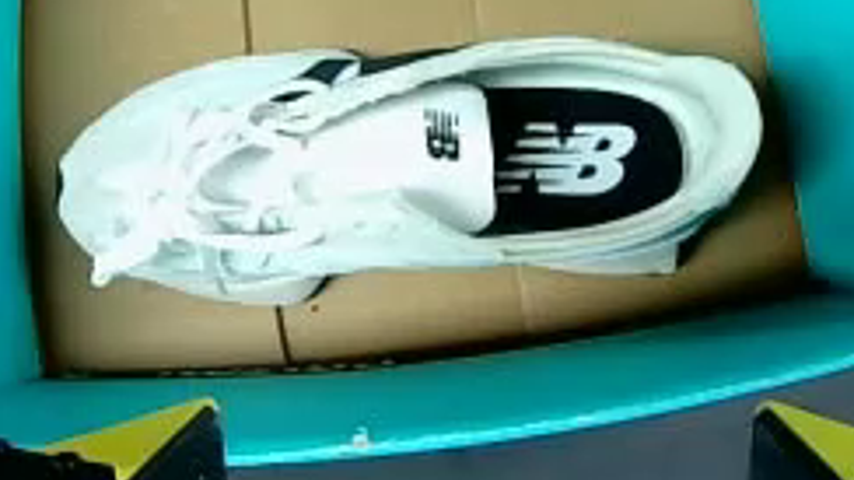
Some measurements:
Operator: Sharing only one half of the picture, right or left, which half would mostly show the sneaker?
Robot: left
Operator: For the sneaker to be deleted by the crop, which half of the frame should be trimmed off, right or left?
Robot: left
